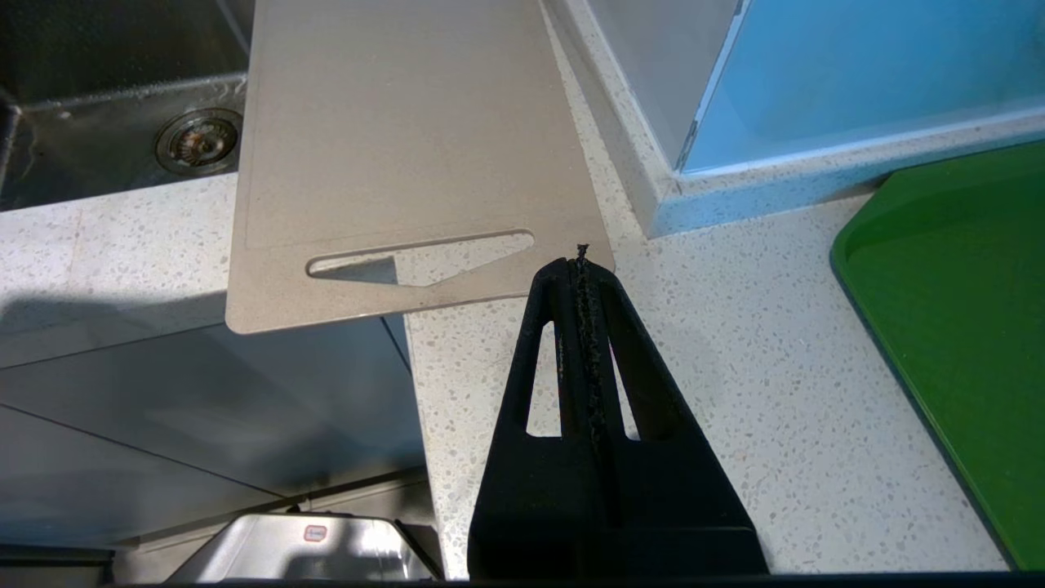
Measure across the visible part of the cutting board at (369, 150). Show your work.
Real size ≈ 23.6 cm
Endpoints: (239, 168), (573, 123)
Apparent size = √((573 - 239)² + (168 - 123)²) = 337 px
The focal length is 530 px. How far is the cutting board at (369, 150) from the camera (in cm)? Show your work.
Depth = focal length · real size / apparent size = 530 · 23.6 / 337 = 37.1 cm
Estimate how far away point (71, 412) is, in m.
0.42
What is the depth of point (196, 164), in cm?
64.4
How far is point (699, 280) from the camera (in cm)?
31.0
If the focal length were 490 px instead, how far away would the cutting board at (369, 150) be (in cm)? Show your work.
Depth = focal length · real size / apparent size = 490 · 23.6 / 337 = 34.3 cm
